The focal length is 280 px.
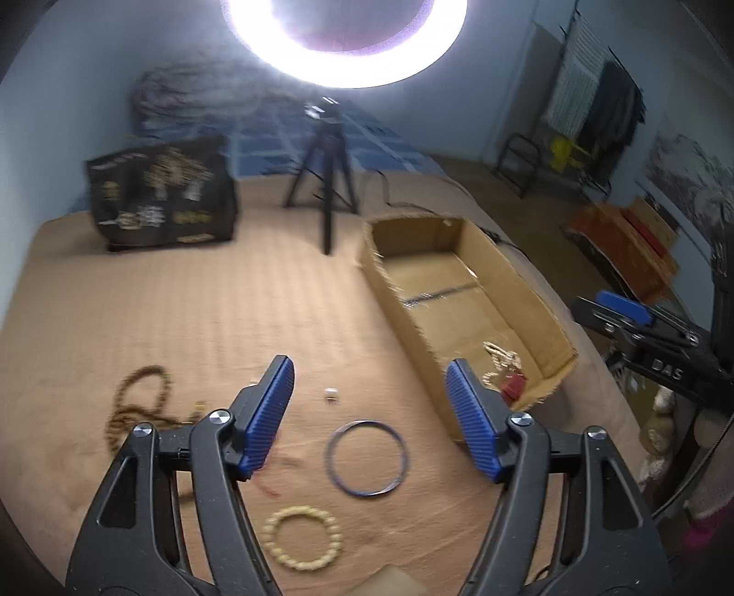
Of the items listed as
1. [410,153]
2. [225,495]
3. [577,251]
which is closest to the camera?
[225,495]

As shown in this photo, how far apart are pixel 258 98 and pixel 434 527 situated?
1201mm

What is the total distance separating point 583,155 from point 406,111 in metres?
1.468

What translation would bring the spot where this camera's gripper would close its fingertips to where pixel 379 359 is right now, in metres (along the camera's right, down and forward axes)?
(0.011, 0.036, 0.151)

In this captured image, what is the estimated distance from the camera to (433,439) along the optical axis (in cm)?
23.2

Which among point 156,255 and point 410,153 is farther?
point 410,153

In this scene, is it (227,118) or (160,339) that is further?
(227,118)

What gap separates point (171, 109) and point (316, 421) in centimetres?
109.7

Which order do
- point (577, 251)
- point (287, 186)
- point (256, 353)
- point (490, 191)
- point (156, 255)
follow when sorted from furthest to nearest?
point (490, 191) → point (577, 251) → point (287, 186) → point (156, 255) → point (256, 353)

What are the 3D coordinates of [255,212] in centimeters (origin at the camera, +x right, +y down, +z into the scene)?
(-17.9, -12.3, 41.3)

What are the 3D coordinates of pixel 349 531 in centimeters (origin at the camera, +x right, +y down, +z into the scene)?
(-1.5, 19.3, 16.3)

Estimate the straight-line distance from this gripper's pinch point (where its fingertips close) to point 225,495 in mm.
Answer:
92

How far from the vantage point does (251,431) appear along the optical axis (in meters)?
0.072

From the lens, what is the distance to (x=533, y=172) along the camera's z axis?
4.831 feet

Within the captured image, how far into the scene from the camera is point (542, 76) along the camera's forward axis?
4.635 feet

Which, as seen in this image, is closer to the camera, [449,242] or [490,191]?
[449,242]

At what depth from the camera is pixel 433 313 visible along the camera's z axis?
33.1cm

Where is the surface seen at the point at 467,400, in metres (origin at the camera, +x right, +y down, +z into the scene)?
(0.035, 0.039, 0.089)

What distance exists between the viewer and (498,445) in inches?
2.51

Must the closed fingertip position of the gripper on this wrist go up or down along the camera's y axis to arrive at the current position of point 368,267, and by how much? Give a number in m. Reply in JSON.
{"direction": "up", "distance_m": 0.060}

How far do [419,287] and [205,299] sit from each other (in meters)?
0.260

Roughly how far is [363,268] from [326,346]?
0.389 ft

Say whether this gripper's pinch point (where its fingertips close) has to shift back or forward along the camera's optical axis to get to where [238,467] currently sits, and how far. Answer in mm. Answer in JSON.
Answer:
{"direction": "back", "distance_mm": 70}

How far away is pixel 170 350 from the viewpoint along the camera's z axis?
234 mm

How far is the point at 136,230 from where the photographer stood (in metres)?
0.292

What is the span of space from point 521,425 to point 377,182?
0.556 metres

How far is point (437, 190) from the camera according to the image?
1.957 ft
